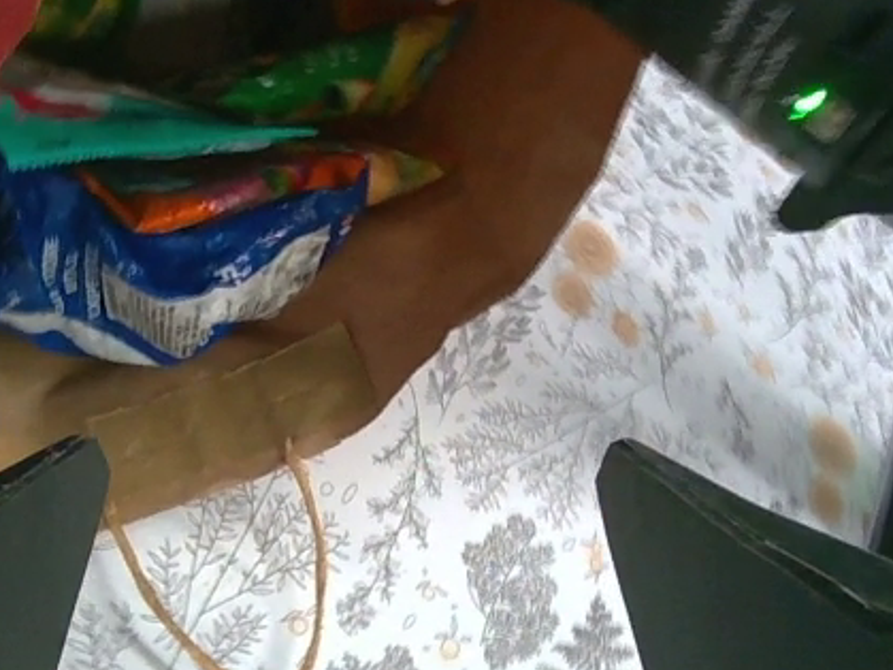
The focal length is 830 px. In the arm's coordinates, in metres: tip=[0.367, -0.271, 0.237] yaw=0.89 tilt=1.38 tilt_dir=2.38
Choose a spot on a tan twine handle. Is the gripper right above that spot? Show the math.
Tan twine handle: at (186, 643)
Spot straight below the gripper: (149, 640)
Gap right in the picture ≈ 0.013 m
Gap up in the picture ≈ -0.001 m
Picture right, in the arm's axes = (cos(yaw), sin(yaw)) = (cos(0.89), sin(0.89)) = (0.629, 0.777)
Picture up, in the arm's axes = (-sin(yaw), cos(yaw)) = (-0.777, 0.629)
Move = gap right × picture right + gap up × picture up = 0.013 × (0.629, 0.777) + (-0.001) × (-0.777, 0.629) = (0.009, 0.009) m
Goal = tip + move = (0.367, -0.271) + (0.009, 0.009) = (0.376, -0.262) m
Distance to move = √(0.009² + 0.009²) = 0.013 m
Lined up (within 0.02 m)? 0.013 < 0.02, so yes
